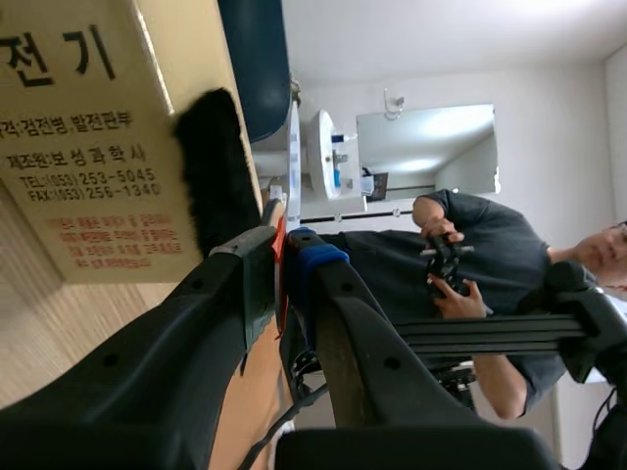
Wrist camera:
- Work out how far the bright light at column 454, row 121 is from the camera's viewpoint. Give it in feet. No need to be exact.
= 9
- What's the as-the-crow-flies distance from the brown cardboard box at column 99, row 75 to the bright light at column 454, row 121 in feet? No need to be exact.
= 10
